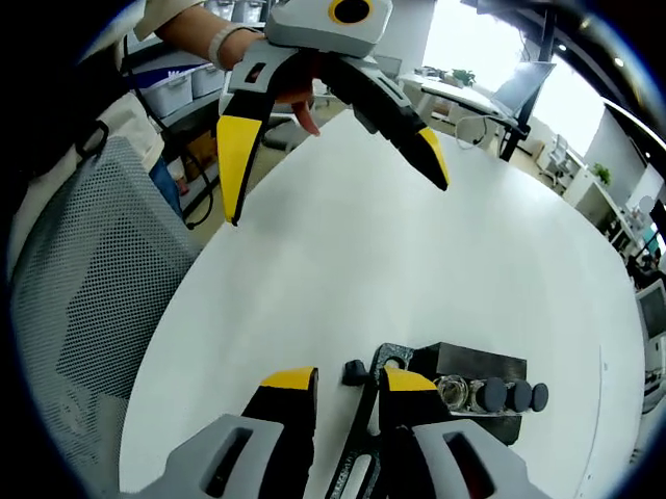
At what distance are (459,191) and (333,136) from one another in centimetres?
22.5

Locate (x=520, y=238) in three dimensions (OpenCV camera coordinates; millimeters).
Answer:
(250, -35, 235)

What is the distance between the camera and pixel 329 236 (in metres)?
0.204

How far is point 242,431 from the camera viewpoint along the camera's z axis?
49 mm

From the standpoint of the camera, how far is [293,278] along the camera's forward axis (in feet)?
0.580

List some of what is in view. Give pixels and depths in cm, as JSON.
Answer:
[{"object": "loose rubber stopper", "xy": [354, 370], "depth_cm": 12.9}]

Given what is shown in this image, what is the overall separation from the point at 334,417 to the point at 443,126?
2.613 m

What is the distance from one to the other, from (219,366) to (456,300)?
0.656 feet

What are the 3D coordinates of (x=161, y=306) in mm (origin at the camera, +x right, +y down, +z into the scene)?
(-191, 45, 171)

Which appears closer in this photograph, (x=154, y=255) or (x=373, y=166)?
(x=154, y=255)

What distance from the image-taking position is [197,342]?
13.6 cm

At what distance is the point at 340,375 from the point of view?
13.6cm

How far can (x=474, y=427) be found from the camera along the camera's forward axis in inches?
1.75

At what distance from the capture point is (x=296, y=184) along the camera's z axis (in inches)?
9.71

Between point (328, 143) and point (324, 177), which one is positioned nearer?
point (324, 177)

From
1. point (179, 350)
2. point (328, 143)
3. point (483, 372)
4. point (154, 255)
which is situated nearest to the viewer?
point (483, 372)

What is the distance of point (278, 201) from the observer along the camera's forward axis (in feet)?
0.748

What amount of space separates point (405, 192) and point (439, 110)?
2.962 m
